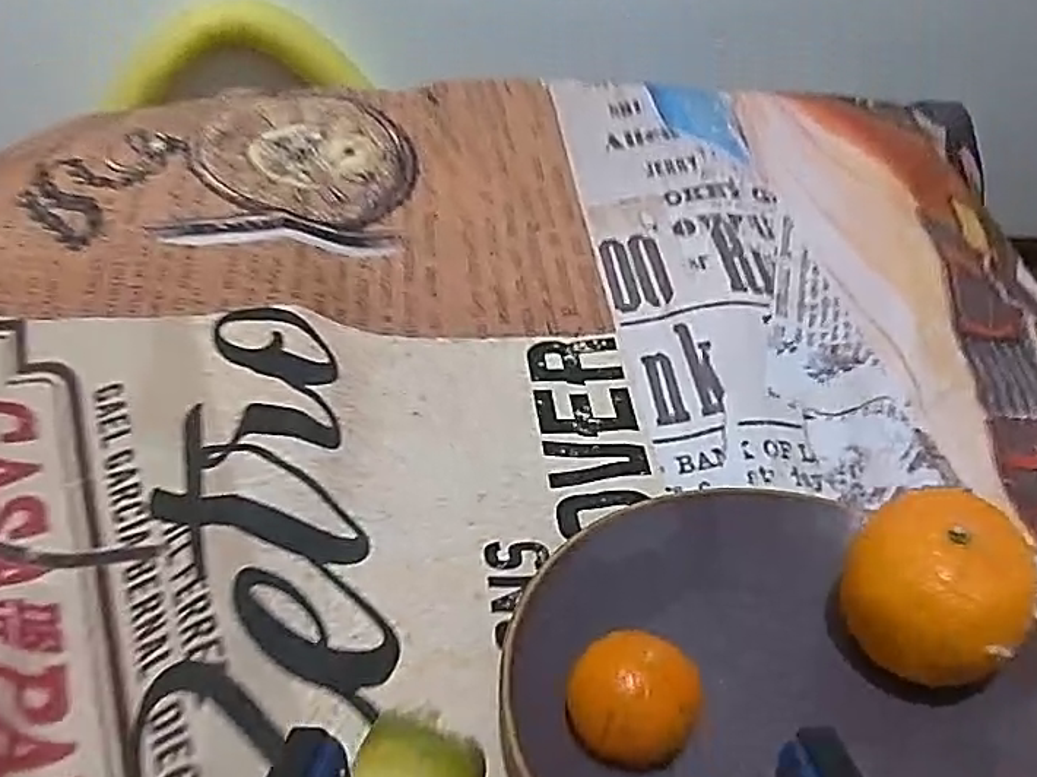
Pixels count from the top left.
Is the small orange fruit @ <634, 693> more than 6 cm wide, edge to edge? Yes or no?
No.
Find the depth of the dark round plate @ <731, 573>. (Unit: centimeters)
It's 30.4 cm away.
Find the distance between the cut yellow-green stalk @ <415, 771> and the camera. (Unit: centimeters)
Estimated at 21.8 cm.
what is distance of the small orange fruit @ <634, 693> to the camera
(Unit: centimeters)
Looks like 23.6 cm.
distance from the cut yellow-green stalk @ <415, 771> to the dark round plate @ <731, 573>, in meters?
They're about 0.136 m apart.
